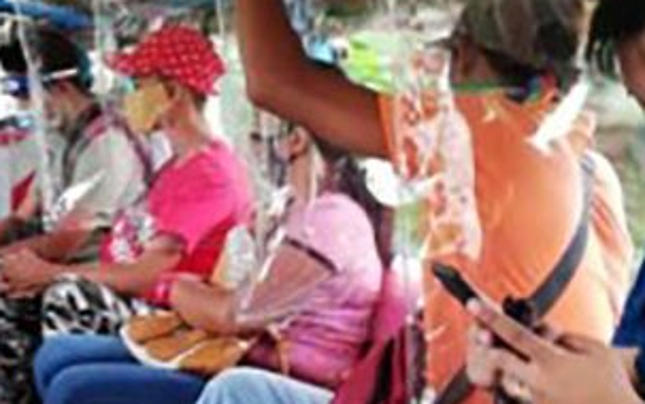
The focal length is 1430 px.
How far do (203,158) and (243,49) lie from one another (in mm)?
937

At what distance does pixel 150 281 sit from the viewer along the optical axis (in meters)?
3.30

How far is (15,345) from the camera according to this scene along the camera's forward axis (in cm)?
388

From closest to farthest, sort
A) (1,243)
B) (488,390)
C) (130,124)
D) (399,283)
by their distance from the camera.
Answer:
(488,390)
(399,283)
(130,124)
(1,243)

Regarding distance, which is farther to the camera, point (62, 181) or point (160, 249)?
point (62, 181)

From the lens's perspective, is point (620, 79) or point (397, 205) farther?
point (397, 205)

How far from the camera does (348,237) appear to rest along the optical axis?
8.47 feet

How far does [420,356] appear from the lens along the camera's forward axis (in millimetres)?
2036

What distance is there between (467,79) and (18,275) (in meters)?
1.98

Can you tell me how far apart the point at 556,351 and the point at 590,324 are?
0.46 m

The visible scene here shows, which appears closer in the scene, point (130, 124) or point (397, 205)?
point (397, 205)

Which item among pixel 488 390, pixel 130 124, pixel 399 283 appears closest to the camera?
pixel 488 390

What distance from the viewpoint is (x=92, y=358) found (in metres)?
3.21

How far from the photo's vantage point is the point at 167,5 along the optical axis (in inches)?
148

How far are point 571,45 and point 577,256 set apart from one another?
0.35m

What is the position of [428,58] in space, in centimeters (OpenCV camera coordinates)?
(15, -21, 211)

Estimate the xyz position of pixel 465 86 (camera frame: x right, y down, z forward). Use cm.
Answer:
(20, -17, 206)

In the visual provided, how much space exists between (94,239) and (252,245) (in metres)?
1.01

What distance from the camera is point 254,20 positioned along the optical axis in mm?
2311

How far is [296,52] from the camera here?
7.51 feet

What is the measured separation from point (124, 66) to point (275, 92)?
1.45 meters

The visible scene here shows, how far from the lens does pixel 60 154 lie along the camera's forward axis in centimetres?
434

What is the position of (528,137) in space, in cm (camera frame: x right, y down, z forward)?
(28, -9, 195)
